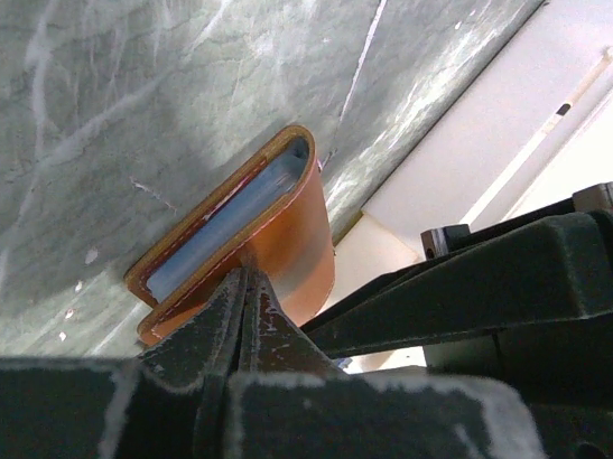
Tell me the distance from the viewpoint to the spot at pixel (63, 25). about 0.077 m
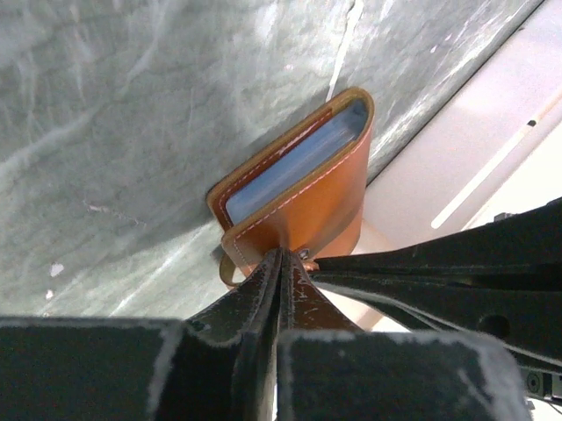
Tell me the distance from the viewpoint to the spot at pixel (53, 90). about 0.074 m
